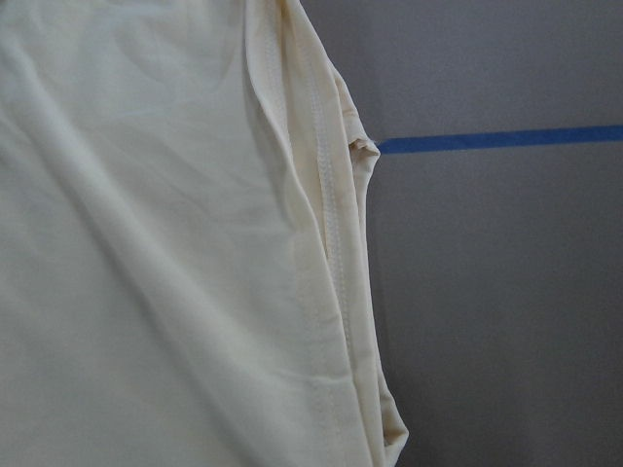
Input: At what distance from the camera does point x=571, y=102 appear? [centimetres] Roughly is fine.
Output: about 27 centimetres
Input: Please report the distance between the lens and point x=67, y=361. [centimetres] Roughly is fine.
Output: about 23 centimetres
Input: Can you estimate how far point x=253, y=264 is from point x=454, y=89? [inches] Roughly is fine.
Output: about 6 inches
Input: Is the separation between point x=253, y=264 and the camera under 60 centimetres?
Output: yes
